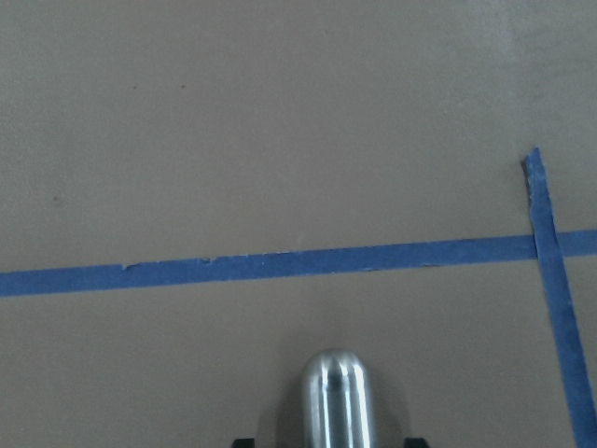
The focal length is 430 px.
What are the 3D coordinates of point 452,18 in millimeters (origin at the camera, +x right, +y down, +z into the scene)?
(71, -96, 199)

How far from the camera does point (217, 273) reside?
172 millimetres

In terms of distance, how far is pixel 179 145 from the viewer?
0.18 m

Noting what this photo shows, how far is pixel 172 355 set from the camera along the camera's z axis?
0.17 metres

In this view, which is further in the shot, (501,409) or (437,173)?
(437,173)

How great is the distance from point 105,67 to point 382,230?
0.466 ft

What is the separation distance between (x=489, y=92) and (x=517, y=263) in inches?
2.97

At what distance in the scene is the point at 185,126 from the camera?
0.615ft

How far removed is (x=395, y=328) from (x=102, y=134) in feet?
0.48

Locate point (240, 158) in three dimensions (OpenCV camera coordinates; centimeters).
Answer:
(-2.5, -2.9, 18.4)

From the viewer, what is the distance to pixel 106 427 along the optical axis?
160 mm

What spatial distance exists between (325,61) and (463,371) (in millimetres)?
141

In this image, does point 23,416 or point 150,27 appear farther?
point 150,27

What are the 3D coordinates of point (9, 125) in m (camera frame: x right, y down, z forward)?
(-0.126, -0.044, 0.188)

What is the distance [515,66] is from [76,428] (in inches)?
9.16

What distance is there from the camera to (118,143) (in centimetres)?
18.6

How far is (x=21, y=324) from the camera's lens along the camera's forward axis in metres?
0.17

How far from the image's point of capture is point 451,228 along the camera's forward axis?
0.576 ft

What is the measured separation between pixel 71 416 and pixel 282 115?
144 mm

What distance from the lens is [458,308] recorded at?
6.62 inches

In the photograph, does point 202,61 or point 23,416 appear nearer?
point 23,416
